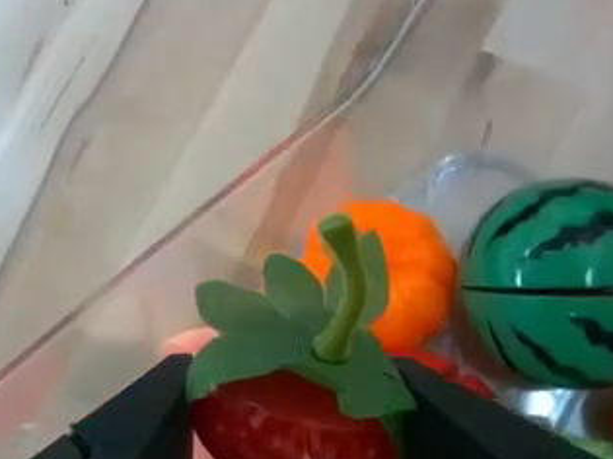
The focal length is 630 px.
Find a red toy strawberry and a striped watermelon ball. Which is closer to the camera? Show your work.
Red toy strawberry: at (290, 426), depth ≈ 8.8 cm
Striped watermelon ball: at (576, 282), depth ≈ 17.0 cm
Comparison: 8.8 < 17.0
Closer: red toy strawberry
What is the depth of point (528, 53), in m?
0.241
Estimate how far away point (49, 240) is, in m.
0.279
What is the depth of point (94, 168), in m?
0.280
